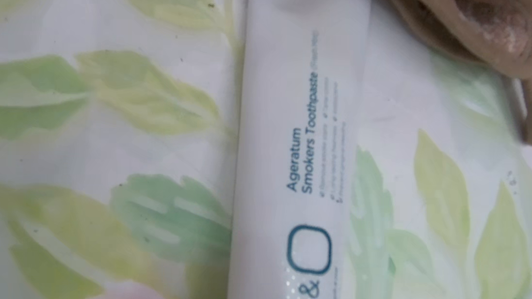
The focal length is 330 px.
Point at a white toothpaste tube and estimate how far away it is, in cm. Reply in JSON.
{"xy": [308, 3], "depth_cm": 11.0}
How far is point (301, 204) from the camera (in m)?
0.093
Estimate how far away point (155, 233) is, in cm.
9.4
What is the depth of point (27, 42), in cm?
9.5
